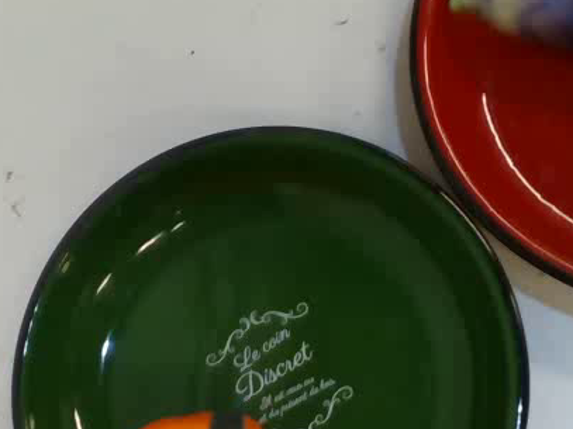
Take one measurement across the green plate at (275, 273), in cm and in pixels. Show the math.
Physical span ≈ 22.2 cm
Edge pixels: (33, 297), (527, 379)
Span in pixels = √((527 − 33)² + (379 − 297)²) = 501 px
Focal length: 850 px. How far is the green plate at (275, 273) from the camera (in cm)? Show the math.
Distance from the camera = focal length × physical span ÷ span in pixels = 850 × 22.2 ÷ 501 = 37.7 cm
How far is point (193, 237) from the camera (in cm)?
41.1
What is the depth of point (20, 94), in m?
0.456
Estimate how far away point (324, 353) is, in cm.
39.0
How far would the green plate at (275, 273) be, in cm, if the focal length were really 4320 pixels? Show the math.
Distance from the camera = focal length × physical span ÷ span in pixels = 4320 × 22.2 ÷ 501 = 191.4 cm
